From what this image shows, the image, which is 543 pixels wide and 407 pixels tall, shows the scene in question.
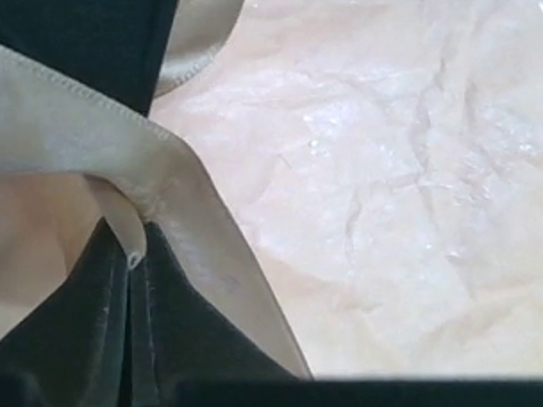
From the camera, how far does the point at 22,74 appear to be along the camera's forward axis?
0.364 feet

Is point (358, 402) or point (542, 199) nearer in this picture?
point (358, 402)

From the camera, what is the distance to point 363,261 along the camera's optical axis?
208mm

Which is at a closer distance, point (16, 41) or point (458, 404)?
point (458, 404)

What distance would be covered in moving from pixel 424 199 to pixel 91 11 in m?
0.125

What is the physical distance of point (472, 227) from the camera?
215 mm

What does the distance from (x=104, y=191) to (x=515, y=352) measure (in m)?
0.133

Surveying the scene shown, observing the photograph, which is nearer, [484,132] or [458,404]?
[458,404]

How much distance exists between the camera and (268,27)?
0.213 metres

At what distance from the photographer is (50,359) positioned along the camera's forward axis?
3.14 inches

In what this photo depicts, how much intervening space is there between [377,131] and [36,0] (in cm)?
12.5

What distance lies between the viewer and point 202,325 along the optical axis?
94 millimetres

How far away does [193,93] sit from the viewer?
0.689 ft

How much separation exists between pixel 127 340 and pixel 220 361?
1.3 cm

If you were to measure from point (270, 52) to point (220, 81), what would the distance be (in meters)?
0.016

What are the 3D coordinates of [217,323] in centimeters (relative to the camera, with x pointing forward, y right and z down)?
(9.4, -0.7, 1.4)

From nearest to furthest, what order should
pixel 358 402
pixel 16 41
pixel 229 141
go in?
pixel 358 402 < pixel 16 41 < pixel 229 141

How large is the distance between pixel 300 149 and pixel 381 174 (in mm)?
22

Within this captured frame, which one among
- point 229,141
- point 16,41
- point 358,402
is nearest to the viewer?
point 358,402

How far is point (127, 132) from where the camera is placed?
12.6 cm

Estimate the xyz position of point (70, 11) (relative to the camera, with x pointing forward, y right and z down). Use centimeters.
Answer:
(10.8, -2.9, -2.8)

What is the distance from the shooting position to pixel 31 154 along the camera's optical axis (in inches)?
4.72

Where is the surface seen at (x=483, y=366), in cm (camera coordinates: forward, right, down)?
(21.7, 5.4, 4.2)
